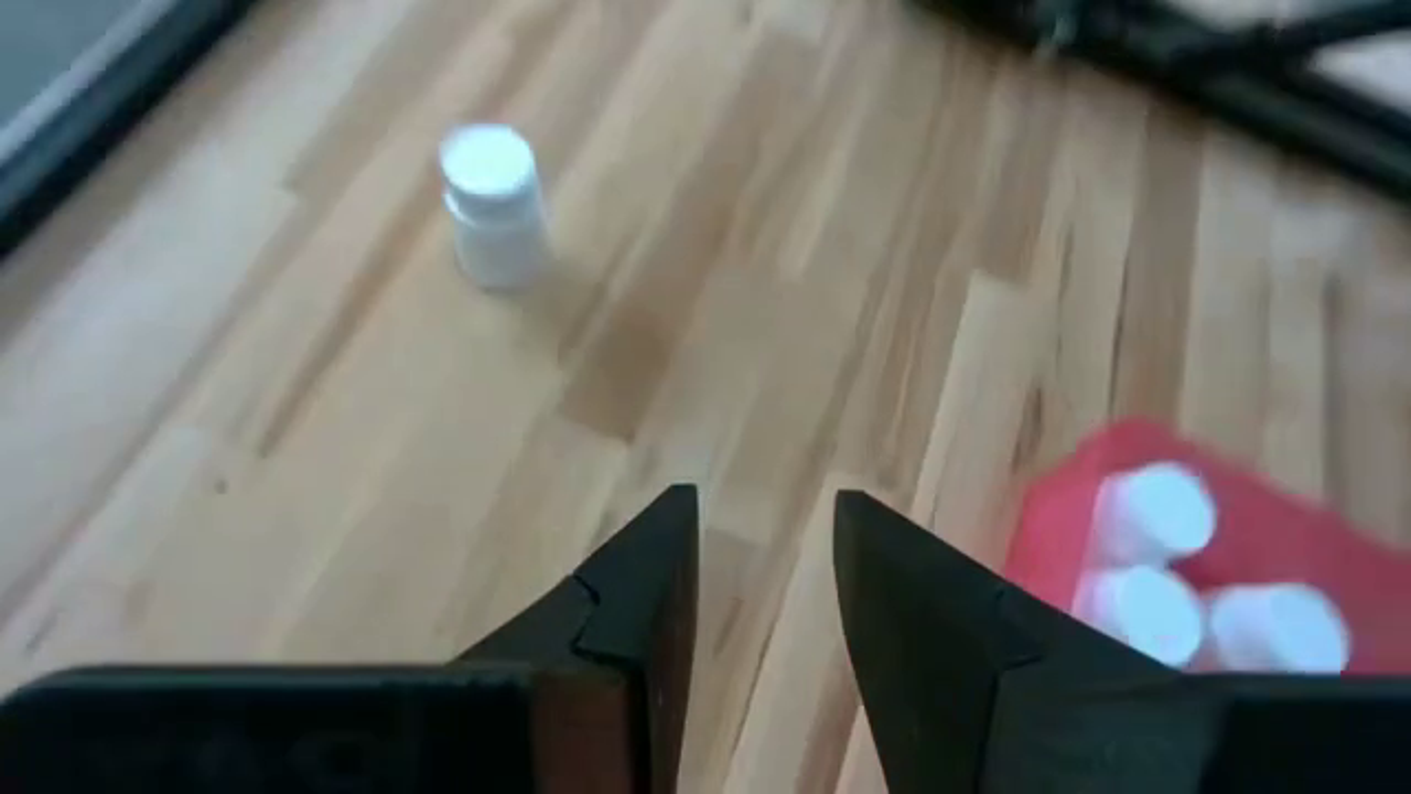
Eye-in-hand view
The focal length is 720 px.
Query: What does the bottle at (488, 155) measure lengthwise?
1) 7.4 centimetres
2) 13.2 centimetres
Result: 1
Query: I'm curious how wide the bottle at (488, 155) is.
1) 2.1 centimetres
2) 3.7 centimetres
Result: 2
